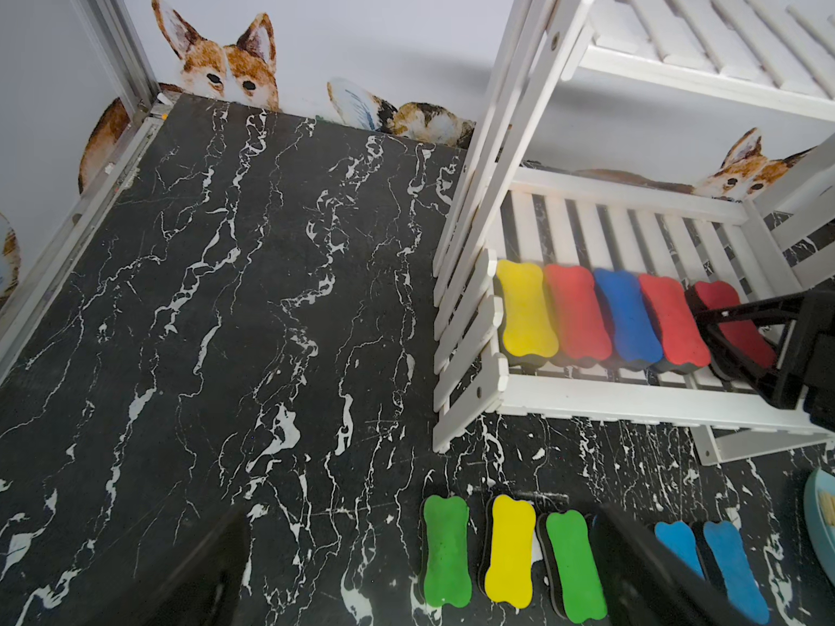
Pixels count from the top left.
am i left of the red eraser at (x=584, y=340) Yes
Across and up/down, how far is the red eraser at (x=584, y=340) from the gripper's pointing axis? 106 mm right, 32 mm down
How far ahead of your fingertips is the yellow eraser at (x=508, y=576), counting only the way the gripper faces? 109 mm
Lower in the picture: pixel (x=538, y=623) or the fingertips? Pixel (x=538, y=623)
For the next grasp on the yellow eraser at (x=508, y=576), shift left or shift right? Right
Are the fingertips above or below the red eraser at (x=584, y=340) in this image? Below
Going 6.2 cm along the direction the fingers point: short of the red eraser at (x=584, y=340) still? Yes
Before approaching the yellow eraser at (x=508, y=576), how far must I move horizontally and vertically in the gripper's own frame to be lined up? 67 mm right, 212 mm down
